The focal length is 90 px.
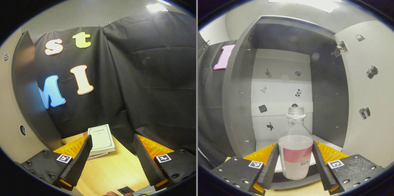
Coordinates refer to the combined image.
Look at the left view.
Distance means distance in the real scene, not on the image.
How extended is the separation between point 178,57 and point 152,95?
40.3 cm

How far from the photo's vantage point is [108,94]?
32.42 inches

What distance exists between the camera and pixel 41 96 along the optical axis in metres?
0.62

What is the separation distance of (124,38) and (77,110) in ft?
2.91

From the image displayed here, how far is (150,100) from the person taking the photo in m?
0.61

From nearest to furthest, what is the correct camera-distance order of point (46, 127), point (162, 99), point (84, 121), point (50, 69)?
point (46, 127) → point (162, 99) → point (50, 69) → point (84, 121)

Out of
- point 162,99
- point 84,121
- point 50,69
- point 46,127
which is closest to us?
point 46,127

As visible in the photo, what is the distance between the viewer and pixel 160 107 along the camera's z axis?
21.53 inches

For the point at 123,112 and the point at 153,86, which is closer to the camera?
the point at 153,86

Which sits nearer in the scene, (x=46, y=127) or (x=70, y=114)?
(x=46, y=127)

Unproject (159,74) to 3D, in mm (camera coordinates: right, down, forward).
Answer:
(428, -196, 486)

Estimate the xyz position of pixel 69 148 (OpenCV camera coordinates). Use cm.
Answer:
(-4.3, 7.6, 9.5)

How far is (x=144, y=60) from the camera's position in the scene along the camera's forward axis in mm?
550

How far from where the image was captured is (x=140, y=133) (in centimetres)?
70.5

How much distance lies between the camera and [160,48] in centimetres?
39.9

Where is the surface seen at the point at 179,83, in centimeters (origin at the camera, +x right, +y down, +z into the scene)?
(52.6, -11.7, 37.0)

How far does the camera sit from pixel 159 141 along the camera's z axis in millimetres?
593

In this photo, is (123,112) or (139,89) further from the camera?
(123,112)

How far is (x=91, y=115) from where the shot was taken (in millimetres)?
822

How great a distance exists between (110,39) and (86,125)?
3.421 feet

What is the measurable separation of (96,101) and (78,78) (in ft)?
0.98

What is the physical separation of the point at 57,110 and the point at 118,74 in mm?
660

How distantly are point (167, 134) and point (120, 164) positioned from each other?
518 millimetres
